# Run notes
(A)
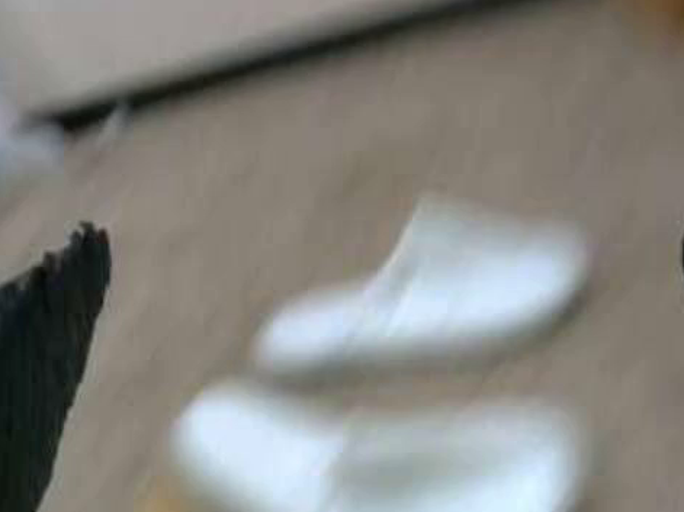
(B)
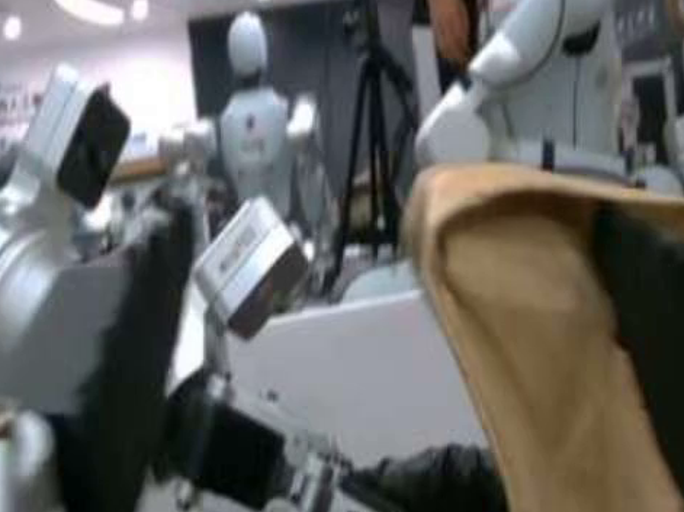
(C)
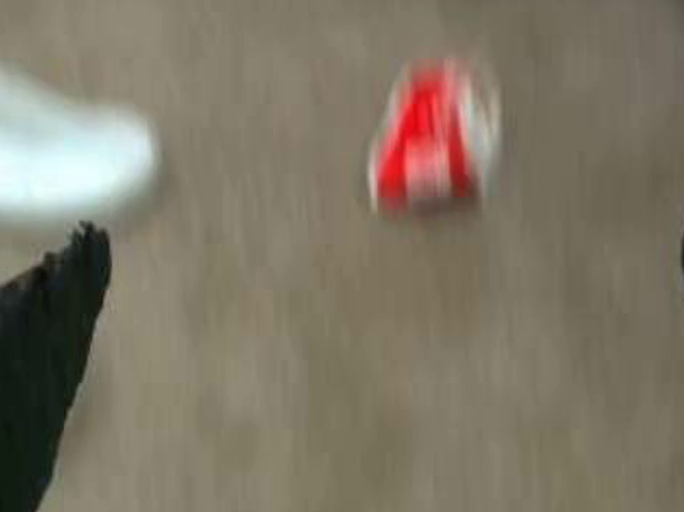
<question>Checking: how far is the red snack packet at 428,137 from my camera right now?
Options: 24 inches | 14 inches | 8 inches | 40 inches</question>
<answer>24 inches</answer>
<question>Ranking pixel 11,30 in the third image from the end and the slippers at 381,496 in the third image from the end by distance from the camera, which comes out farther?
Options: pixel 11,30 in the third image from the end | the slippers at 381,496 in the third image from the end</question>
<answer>pixel 11,30 in the third image from the end</answer>
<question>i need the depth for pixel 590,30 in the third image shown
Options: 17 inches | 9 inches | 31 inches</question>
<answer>31 inches</answer>
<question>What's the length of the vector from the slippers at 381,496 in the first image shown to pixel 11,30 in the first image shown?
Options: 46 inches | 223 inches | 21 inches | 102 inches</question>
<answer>46 inches</answer>
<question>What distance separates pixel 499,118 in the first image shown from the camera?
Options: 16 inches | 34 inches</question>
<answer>34 inches</answer>
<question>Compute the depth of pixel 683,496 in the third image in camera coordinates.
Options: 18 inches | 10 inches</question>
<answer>18 inches</answer>
